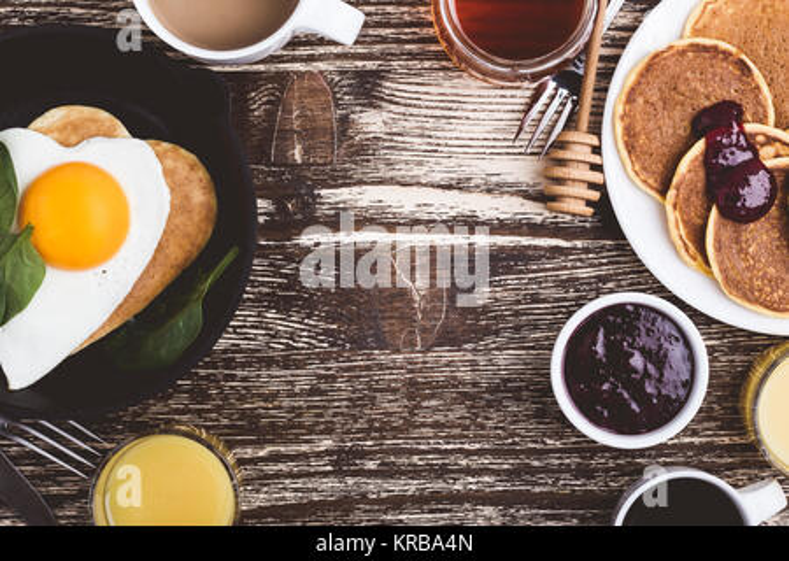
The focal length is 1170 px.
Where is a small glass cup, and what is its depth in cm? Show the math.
Position in the image: (165, 432)
Endpoints: (92, 486), (232, 453)
Size in pixels = sqrt((232 - 92)**2 + (486 - 453)**2) = 144 px
Physical size ~ 7.2 cm
Distance from the camera = focal length * physical size / size in pixels = 1170 * 7.2 / 144 = 58.5 cm
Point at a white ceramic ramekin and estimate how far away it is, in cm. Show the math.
Position in the image: (660, 432)
Endpoints: (553, 388), (707, 362)
Size in pixels = sqrt((707 - 553)**2 + (388 - 362)**2) = 156 px
Physical size ~ 7.6 cm
Distance from the camera = focal length * physical size / size in pixels = 1170 * 7.6 / 156 = 57.0 cm
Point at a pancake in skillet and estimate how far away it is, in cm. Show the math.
Position in the image: (181, 207)
Endpoints: (102, 111), (179, 274)
Size in pixels = sqrt((179 - 102)**2 + (274 - 111)**2) = 180 px
Physical size ~ 8.9 cm
Distance from the camera = focal length * physical size / size in pixels = 1170 * 8.9 / 180 = 57.9 cm
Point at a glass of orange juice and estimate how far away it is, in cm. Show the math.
Position in the image: (167, 481)
Endpoints: (92, 489), (237, 475)
Size in pixels = sqrt((237 - 92)**2 + (489 - 475)**2) = 146 px
Physical size ~ 7.3 cm
Distance from the camera = focal length * physical size / size in pixels = 1170 * 7.3 / 146 = 58.5 cm
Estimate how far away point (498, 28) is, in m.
0.567
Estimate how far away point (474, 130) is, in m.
0.593
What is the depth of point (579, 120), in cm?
57.9
